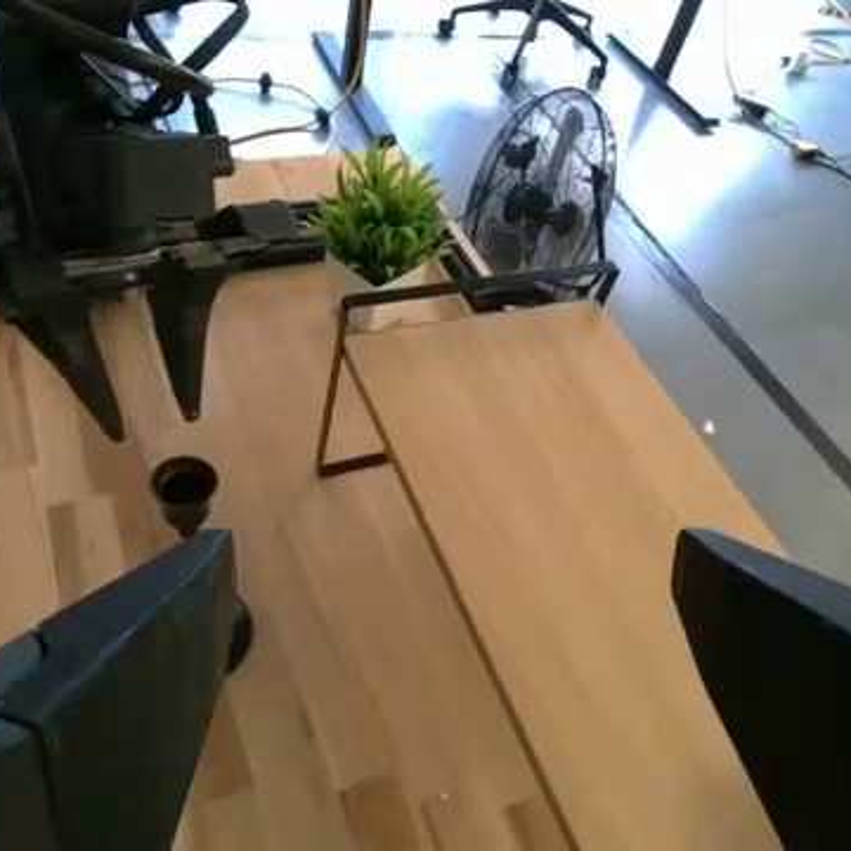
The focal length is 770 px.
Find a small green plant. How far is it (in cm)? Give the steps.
Pixel: (379, 223)
Edges: (355, 271), (413, 166)
Size in the image = √((413 − 355)² + (271 − 166)²) = 120 px
Real size ≈ 10.4 cm
Distance from the camera = focal length × real size ÷ size in the image = 770 × 10.4 ÷ 120 = 66.7 cm
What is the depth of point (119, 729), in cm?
7.1
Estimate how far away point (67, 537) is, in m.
0.532
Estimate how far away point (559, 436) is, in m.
0.470
